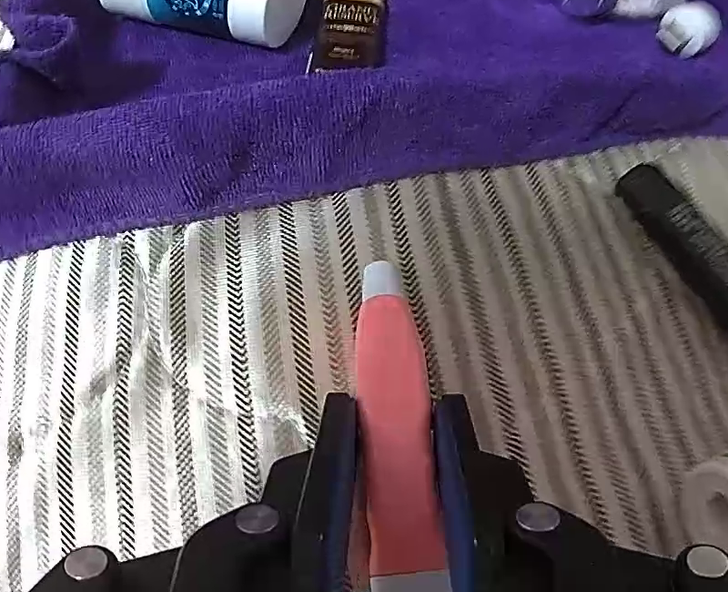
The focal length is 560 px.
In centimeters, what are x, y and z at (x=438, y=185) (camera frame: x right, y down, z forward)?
(2.2, -3.4, 16.7)

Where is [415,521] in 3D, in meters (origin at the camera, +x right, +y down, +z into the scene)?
(0.010, 0.045, 0.105)

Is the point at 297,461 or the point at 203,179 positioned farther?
the point at 203,179

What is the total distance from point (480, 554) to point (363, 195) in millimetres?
112

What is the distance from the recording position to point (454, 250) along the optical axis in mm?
157

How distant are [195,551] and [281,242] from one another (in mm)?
98

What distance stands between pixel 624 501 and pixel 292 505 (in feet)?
0.289

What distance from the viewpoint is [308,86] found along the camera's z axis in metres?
0.131

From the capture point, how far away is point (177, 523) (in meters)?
0.116

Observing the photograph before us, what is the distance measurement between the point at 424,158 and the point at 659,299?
83mm

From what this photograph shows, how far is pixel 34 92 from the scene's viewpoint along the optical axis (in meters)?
0.133

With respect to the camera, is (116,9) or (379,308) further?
(116,9)

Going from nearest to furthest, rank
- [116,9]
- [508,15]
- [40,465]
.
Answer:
[40,465]
[116,9]
[508,15]

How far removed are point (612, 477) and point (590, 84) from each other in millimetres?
111

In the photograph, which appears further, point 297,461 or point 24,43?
point 24,43

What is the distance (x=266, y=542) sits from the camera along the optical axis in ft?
0.244

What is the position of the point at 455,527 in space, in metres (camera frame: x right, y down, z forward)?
(0.014, 0.036, 0.082)

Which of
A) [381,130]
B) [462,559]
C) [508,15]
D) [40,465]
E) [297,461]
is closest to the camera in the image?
[462,559]

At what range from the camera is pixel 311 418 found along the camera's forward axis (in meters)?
0.131

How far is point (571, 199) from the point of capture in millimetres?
169

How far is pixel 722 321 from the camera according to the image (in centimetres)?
14.9

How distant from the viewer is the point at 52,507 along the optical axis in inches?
4.49

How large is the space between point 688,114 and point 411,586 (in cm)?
17.4
